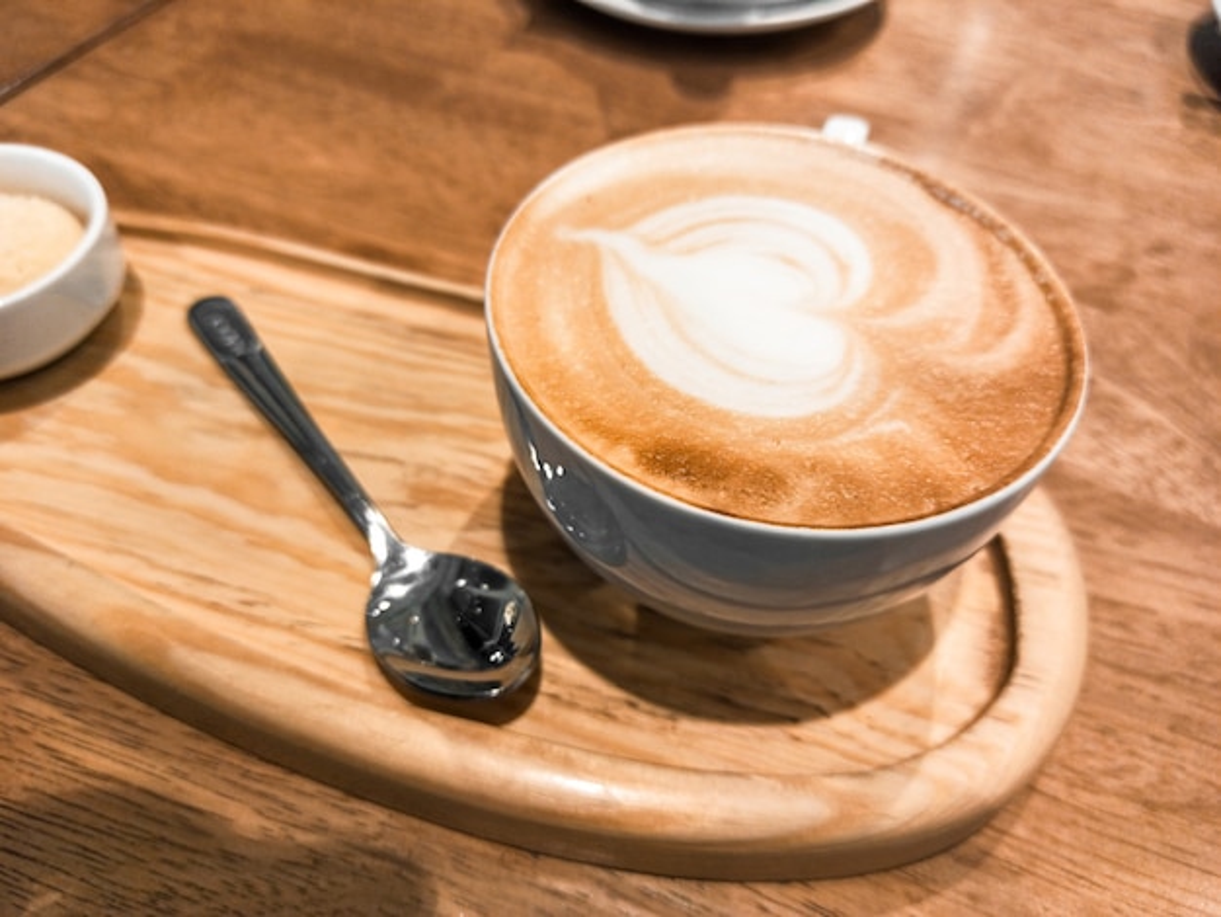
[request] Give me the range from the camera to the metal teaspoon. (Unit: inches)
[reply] That's 12.8 inches.
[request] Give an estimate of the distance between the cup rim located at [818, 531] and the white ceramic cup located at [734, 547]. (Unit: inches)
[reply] Looks like 0.6 inches.
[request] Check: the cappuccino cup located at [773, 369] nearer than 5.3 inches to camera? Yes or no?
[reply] no
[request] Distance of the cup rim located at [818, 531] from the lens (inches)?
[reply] Close to 10.3 inches.
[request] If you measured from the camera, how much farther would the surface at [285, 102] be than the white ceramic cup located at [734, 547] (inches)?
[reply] The surface at [285, 102] is farther by 7.5 inches.
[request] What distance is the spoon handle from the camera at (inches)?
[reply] Around 14.2 inches.
